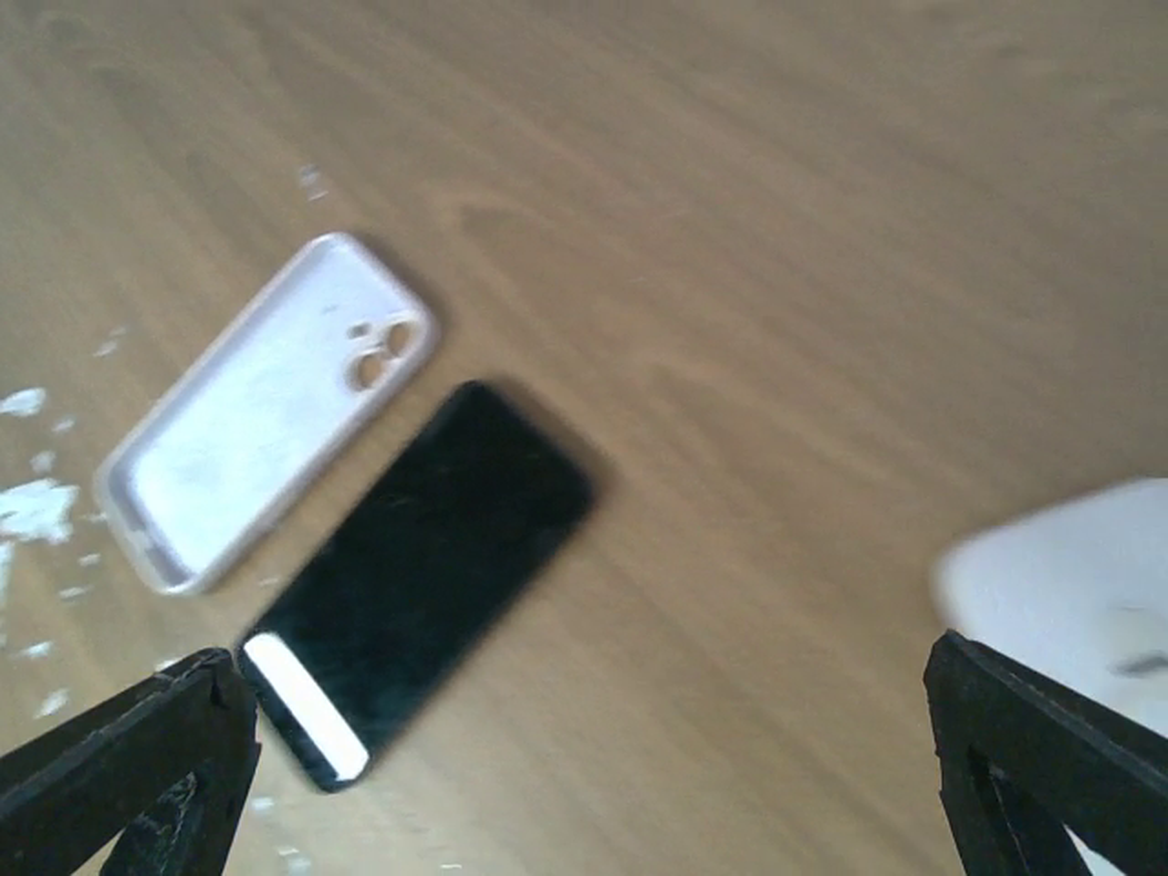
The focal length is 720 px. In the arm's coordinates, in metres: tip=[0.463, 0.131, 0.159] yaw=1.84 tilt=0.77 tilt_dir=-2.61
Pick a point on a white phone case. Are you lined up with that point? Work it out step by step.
White phone case: at (322, 347)
Spot straight below the gripper: (699, 661)
Gap right in the image ≈ -0.148 m
Gap up in the image ≈ 0.125 m
Image right, in the arm's axes = (cos(yaw), sin(yaw)) = (cos(1.84), sin(1.84)) = (-0.266, 0.964)
Image up, in the arm's axes = (-sin(yaw), cos(yaw)) = (-0.964, -0.266)
Move = gap right × image right + gap up × image up = -0.148 × (-0.266, 0.964) + 0.125 × (-0.964, -0.266) = (-0.081, -0.176) m
Target = tip + move = (0.463, 0.131) + (-0.081, -0.176) = (0.382, -0.045) m
Length of the move = √((-0.081)² + (-0.176)²) = 0.194 m
Lined up (within 0.02 m)? 0.194 ≥ 0.02, so no
